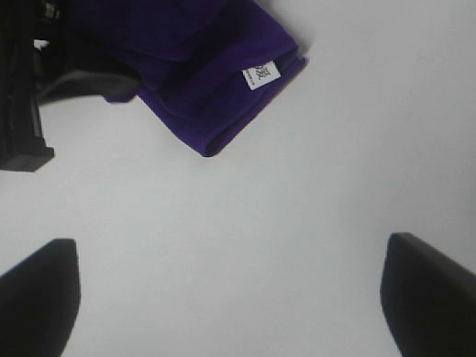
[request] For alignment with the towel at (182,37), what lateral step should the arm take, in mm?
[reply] left 26 mm
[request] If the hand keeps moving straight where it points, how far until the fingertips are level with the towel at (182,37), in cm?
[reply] 21.6 cm
